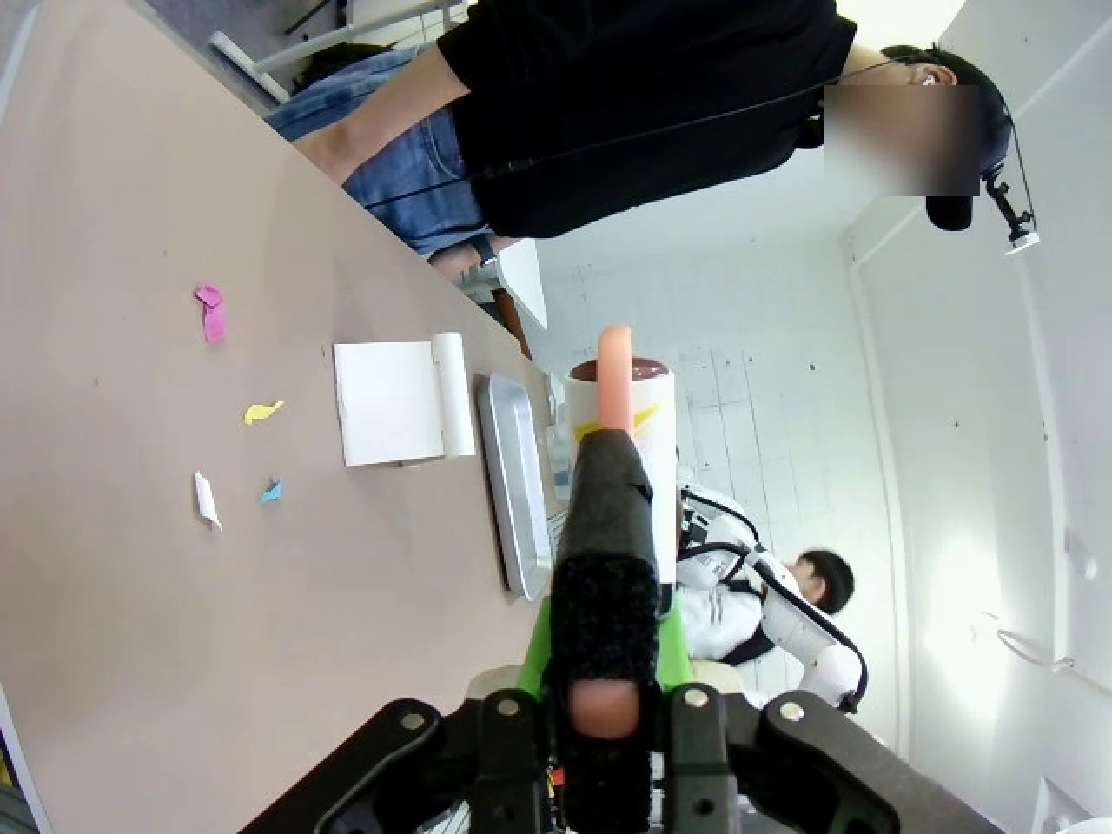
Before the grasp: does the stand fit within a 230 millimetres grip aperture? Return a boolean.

true

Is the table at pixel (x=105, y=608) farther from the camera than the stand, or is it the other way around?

the stand

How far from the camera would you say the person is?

674 millimetres

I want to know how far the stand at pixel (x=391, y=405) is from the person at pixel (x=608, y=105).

440 millimetres

